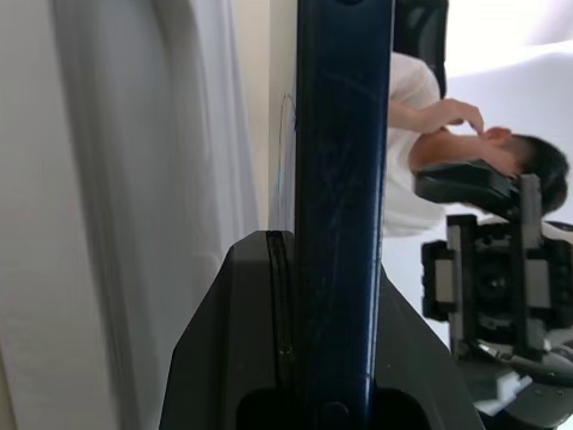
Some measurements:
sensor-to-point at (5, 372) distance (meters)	0.09
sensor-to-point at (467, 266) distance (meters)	0.22
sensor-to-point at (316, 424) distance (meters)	0.06
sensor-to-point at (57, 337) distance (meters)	0.08
